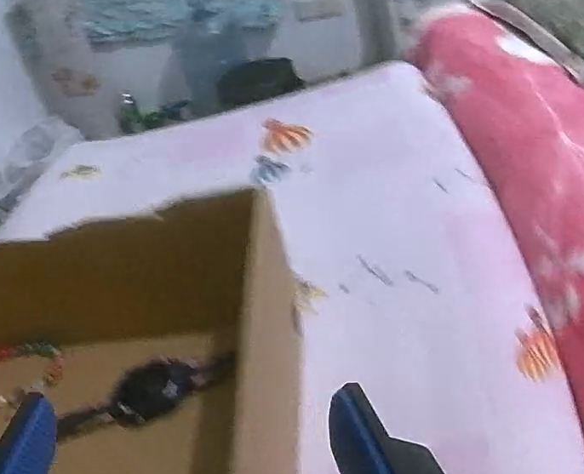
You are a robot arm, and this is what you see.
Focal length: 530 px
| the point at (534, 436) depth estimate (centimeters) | 24.7 |
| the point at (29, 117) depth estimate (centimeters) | 185.8 |
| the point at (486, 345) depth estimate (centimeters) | 30.6 |
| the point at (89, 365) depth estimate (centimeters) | 37.5 |
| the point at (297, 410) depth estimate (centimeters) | 30.0 |
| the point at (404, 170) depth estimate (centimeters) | 48.5 |
